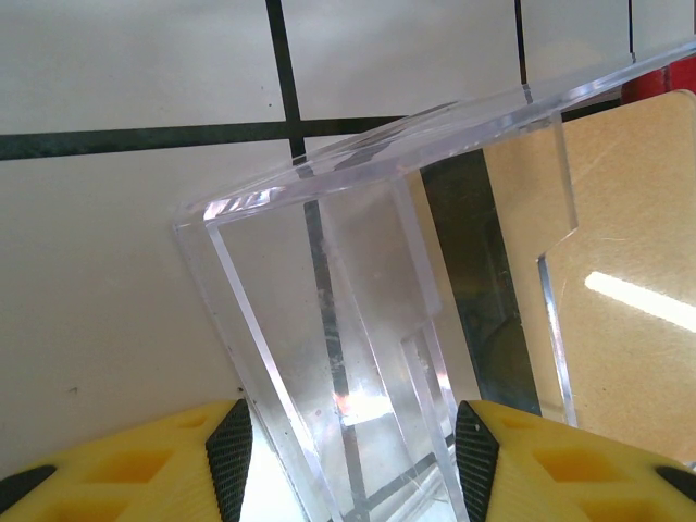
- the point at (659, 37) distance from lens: 231 millimeters.
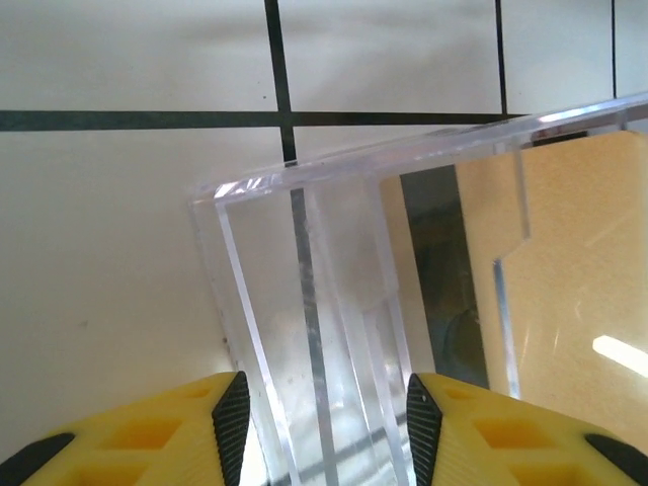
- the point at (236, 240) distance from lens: 102 millimeters.
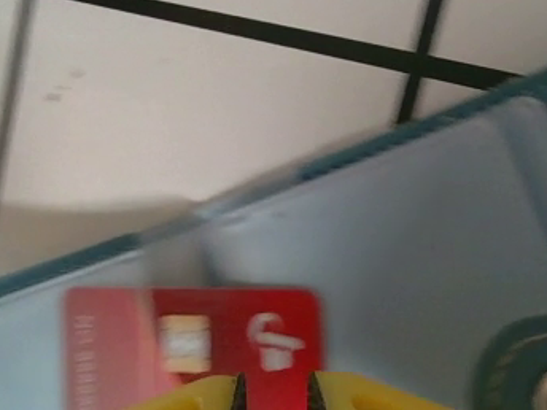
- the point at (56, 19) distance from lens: 150 millimeters.
